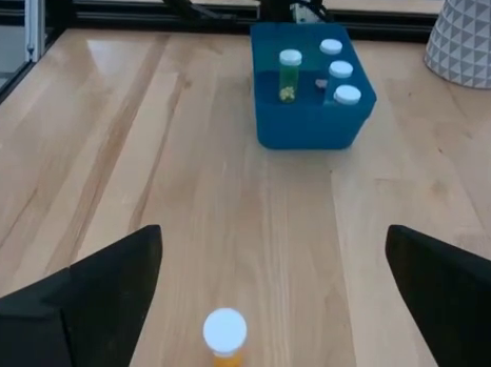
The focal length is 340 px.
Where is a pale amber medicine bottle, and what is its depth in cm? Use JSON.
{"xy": [226, 323], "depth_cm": 20.3}
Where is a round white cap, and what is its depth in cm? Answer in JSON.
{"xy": [348, 94], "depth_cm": 35.4}
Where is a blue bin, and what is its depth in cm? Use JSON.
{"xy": [303, 124], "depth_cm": 35.5}
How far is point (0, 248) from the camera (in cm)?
30.2
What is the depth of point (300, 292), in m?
0.28
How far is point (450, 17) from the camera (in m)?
0.45
